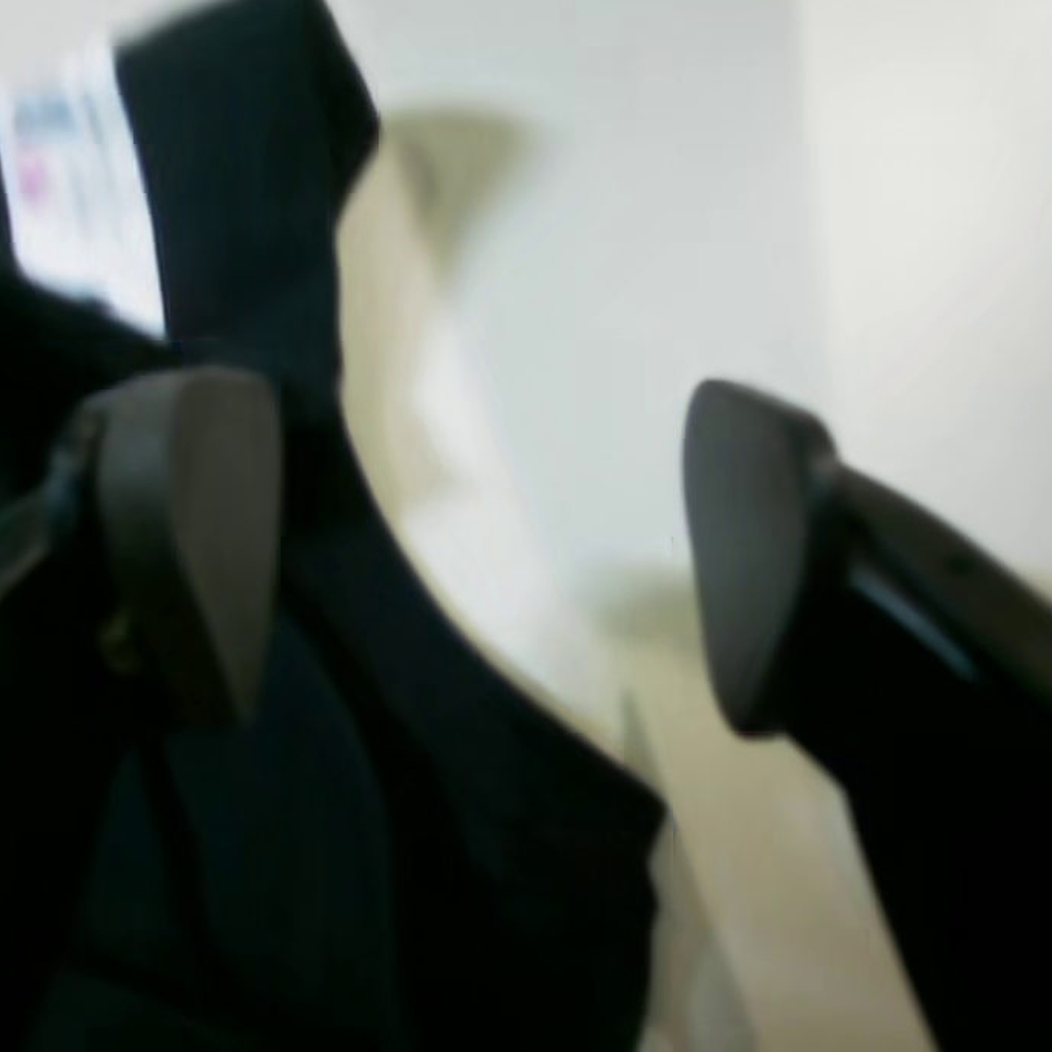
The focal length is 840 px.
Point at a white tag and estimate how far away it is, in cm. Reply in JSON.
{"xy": [71, 175], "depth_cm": 16.9}
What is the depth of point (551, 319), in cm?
18.2
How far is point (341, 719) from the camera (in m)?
0.136
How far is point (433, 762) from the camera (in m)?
0.134
